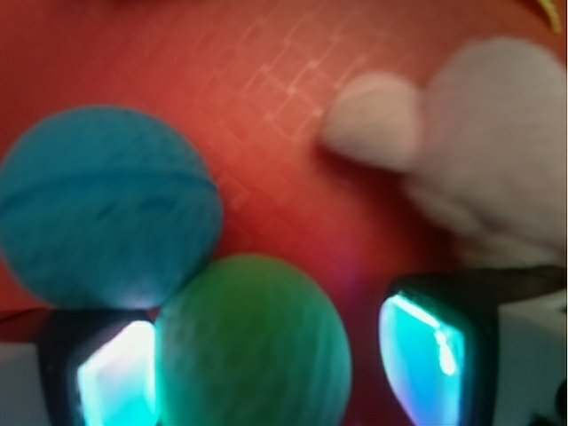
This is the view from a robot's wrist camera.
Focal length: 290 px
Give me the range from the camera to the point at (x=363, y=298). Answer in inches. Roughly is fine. 3 inches.
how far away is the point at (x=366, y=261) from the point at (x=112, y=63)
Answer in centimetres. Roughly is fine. 8 centimetres.
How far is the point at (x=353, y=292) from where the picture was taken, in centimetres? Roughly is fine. 7 centimetres.
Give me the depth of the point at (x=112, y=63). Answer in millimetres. 71 millimetres.
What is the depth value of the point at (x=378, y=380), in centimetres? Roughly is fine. 8 centimetres.
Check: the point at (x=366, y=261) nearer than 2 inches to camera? No.
